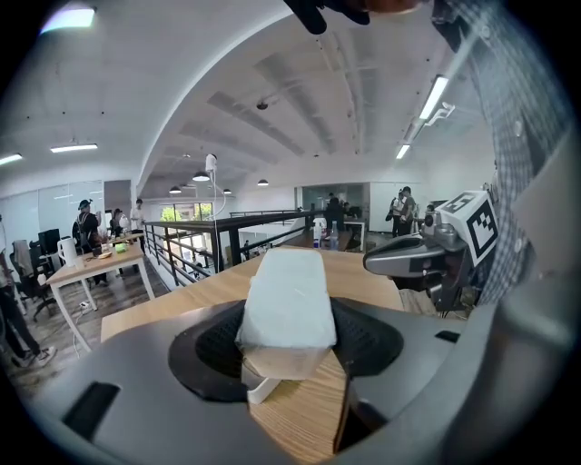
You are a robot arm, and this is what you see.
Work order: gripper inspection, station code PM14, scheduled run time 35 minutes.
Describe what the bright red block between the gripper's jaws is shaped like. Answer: The block between the jaws is whitish rather than bright red, and it is shaped like a rectangular box.
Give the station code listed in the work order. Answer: The station code listed is PM14.
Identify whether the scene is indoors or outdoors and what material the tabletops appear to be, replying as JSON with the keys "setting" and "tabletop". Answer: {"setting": "indoors", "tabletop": "light wood"}
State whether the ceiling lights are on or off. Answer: They are on.
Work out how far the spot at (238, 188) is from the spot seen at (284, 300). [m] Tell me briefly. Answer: 7.01 m
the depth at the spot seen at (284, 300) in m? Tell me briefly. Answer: Estimated at 0.08 m.
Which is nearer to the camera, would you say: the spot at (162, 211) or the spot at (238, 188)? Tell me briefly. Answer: It's the spot at (162, 211).
